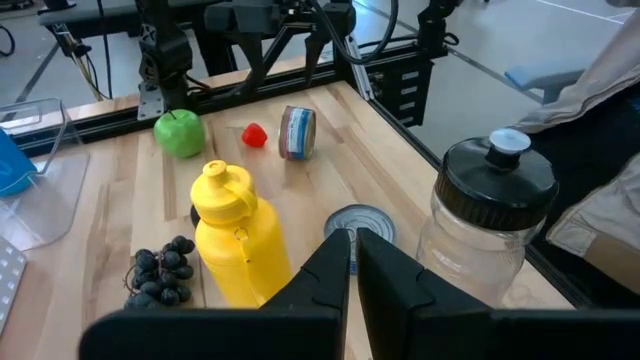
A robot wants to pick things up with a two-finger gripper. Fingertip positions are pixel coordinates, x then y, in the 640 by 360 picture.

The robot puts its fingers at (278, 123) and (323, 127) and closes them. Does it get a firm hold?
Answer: Yes

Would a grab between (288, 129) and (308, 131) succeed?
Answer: No

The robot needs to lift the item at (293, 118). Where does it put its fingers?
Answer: [[271, 130], [324, 134]]

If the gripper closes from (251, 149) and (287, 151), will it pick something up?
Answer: No

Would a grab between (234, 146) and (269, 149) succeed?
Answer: No

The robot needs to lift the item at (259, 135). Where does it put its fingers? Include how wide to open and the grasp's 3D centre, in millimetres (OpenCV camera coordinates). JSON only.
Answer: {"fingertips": [[239, 138], [274, 140]], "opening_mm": 65, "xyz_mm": [-118, -77, 579]}

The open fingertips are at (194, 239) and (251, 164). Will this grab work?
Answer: Yes

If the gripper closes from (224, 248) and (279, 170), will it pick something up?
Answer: No

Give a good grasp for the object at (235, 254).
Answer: [[182, 217], [269, 185]]

